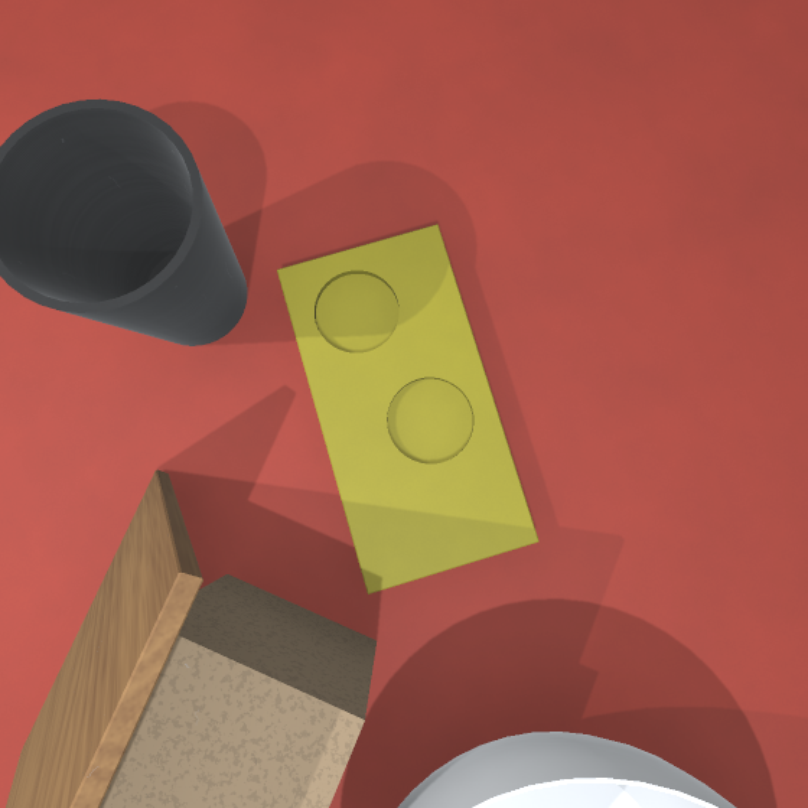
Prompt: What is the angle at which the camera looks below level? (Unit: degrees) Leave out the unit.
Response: 83

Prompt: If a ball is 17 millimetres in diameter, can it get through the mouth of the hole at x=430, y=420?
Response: Yep

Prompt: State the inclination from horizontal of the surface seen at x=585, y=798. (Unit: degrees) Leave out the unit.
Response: 0

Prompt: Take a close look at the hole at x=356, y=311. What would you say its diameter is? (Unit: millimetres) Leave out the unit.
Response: 37

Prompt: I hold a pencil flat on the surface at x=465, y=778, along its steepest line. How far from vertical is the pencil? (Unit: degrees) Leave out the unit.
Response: 4

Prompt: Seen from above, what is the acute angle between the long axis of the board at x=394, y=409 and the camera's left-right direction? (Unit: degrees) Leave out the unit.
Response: 73

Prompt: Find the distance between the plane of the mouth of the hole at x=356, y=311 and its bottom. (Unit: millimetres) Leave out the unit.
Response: 4

